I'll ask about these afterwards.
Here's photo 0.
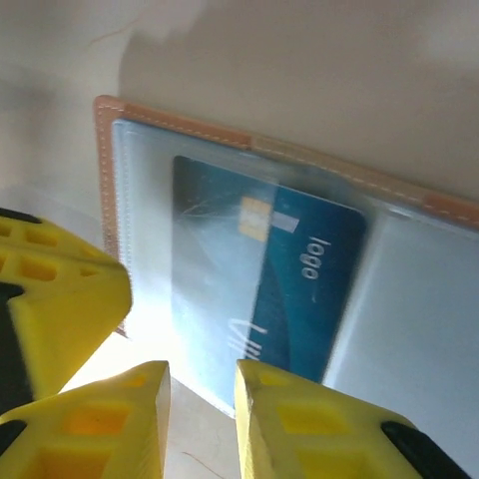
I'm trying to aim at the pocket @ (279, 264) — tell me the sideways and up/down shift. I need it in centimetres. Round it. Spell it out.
right: two centimetres, up: two centimetres
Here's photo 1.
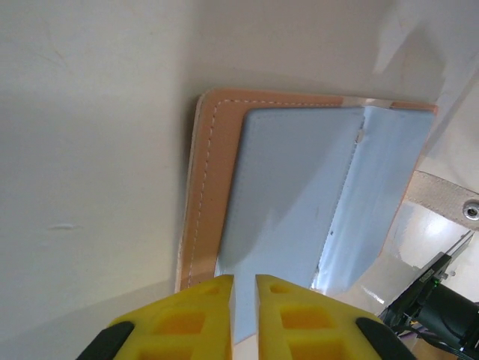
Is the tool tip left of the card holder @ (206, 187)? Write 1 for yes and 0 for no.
0
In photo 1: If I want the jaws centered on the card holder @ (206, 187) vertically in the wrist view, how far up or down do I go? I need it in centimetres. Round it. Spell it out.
up: four centimetres
